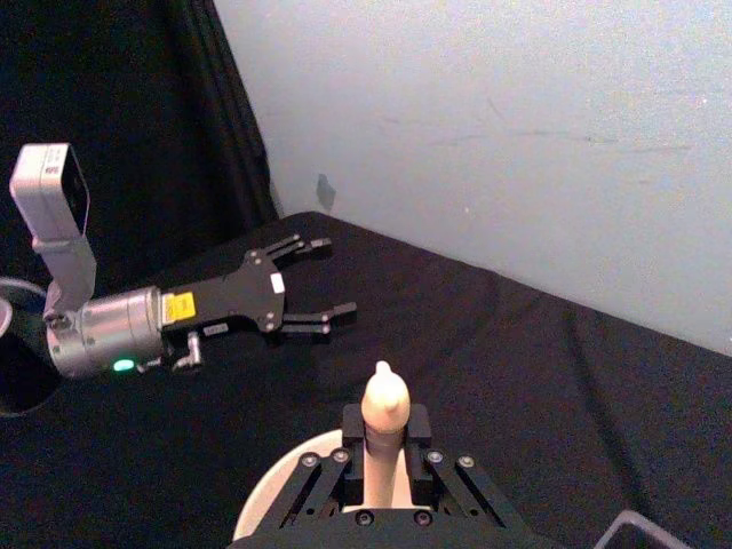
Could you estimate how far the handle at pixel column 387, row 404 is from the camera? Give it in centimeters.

13.9 centimeters

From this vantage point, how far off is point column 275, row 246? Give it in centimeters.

40.4 centimeters

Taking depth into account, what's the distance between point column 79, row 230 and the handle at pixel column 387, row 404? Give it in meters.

0.212 meters

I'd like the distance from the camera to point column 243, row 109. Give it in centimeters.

89.6 centimeters

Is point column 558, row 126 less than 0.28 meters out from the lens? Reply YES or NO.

NO

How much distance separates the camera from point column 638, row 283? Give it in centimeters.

42.5 centimeters

